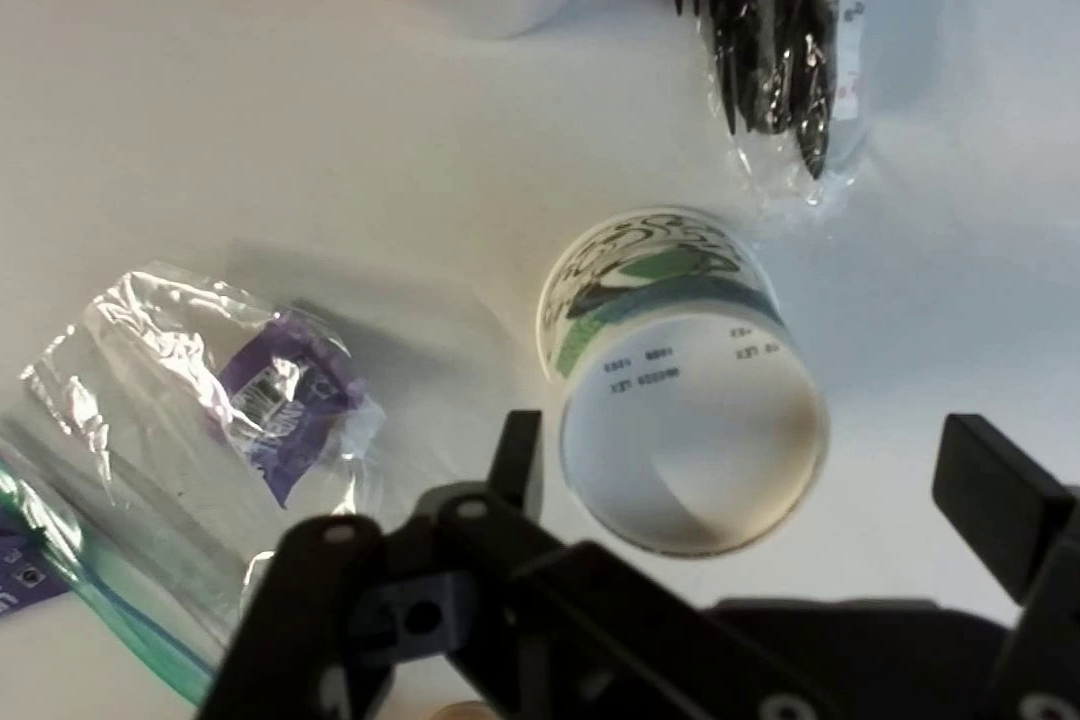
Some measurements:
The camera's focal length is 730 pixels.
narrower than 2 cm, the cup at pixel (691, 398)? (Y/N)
N
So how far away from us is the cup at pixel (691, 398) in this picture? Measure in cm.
~17.0 cm
